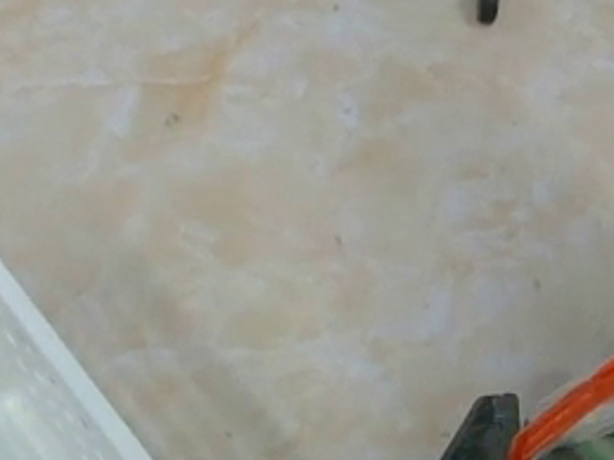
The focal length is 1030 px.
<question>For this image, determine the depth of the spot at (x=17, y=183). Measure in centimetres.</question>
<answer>39.2 centimetres or so.</answer>
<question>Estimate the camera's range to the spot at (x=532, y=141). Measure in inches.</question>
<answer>15.9 inches, roughly.</answer>
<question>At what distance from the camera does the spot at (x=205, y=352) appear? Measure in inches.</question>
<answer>Roughly 14.0 inches.</answer>
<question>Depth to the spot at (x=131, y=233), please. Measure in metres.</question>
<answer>Looks like 0.380 metres.</answer>
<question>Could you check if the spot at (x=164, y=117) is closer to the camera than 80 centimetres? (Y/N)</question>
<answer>Y.</answer>
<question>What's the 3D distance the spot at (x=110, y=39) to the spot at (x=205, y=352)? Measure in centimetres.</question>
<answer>Estimated: 14.4 centimetres.</answer>
